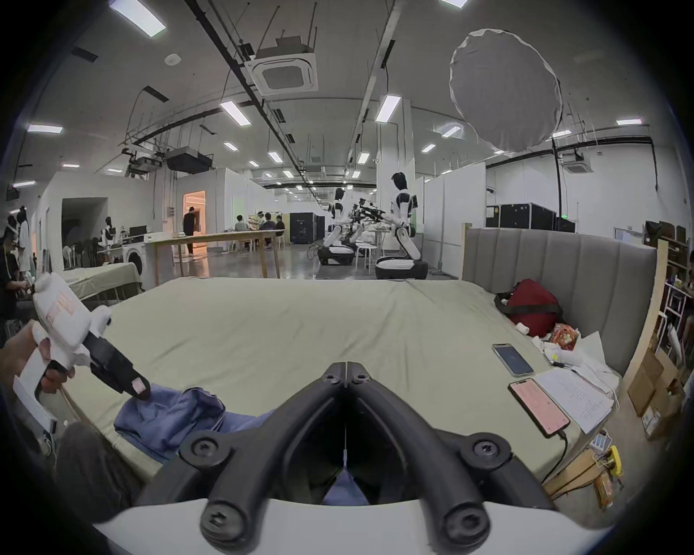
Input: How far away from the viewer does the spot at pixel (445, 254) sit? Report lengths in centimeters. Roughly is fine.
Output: about 321 centimeters
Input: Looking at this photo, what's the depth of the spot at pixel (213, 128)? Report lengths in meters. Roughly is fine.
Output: about 5.26 meters
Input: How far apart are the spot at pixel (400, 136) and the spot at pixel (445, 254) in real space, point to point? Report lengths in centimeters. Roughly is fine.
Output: about 438 centimeters
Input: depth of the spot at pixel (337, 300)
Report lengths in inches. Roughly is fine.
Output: about 33 inches
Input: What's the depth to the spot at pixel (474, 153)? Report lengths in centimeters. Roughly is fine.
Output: about 652 centimeters
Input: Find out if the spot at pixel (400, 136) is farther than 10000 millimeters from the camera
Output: no
